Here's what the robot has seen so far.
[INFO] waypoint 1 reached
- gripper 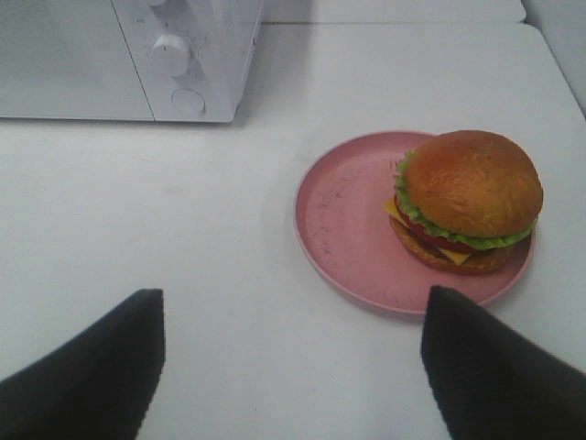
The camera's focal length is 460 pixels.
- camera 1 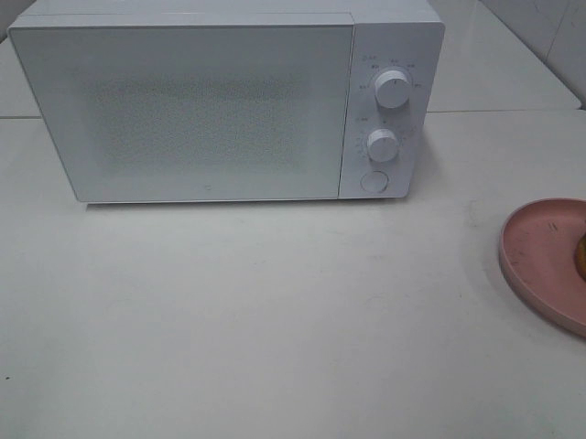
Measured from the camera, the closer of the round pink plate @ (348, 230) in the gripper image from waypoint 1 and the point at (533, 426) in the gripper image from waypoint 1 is the point at (533, 426) in the gripper image from waypoint 1.
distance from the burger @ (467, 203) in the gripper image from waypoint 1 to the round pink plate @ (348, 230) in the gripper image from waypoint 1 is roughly 12.2 cm
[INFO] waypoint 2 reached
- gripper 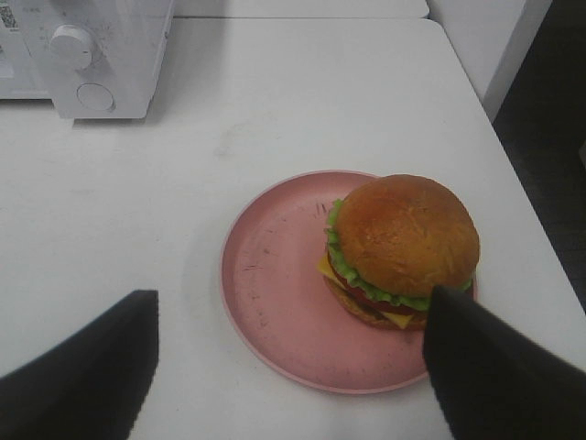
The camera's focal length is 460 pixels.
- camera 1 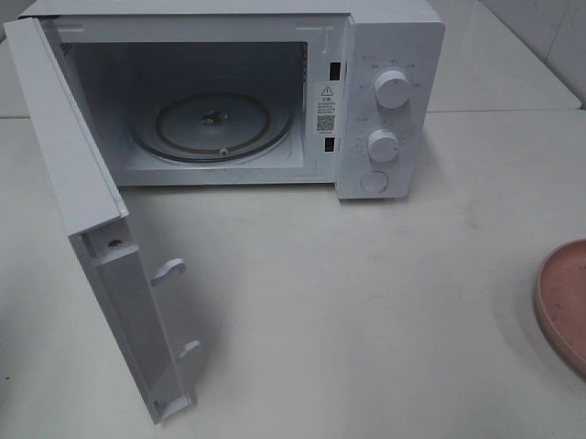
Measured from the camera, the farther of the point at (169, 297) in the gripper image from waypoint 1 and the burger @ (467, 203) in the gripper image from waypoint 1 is the point at (169, 297) in the gripper image from waypoint 1.
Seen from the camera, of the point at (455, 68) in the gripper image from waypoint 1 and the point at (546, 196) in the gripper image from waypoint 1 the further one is the point at (455, 68) in the gripper image from waypoint 1.
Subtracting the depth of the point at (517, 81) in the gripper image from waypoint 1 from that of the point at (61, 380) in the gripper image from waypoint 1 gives -50.0 cm.
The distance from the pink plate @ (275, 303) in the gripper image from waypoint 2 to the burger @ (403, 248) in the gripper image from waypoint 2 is 12.3 cm.
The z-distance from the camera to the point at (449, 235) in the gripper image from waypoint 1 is 36.1 cm.
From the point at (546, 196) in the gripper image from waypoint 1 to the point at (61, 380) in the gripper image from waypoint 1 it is 47.8 cm.
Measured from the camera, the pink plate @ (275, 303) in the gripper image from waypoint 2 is 37.0 cm away.
